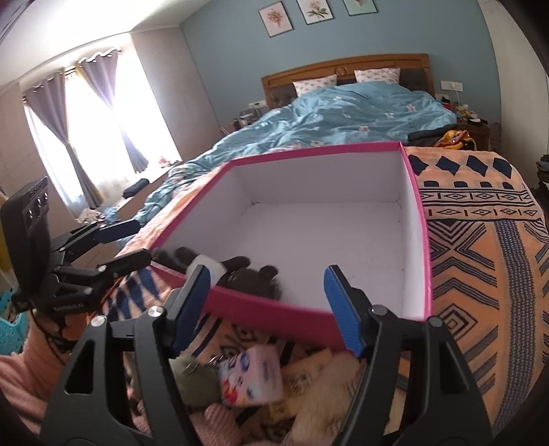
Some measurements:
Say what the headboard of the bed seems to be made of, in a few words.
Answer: Brown wood
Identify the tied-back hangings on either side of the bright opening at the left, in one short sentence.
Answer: They are a pair of curtains at a window.
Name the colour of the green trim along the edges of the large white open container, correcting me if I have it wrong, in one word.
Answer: Pink
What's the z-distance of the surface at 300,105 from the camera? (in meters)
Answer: 1.63m.
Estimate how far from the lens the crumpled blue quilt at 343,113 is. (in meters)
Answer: 1.12m.
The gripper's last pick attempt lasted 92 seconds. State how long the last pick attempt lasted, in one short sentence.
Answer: The last pick attempt lasted 92 seconds.
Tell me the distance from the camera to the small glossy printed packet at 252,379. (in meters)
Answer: 0.13m.
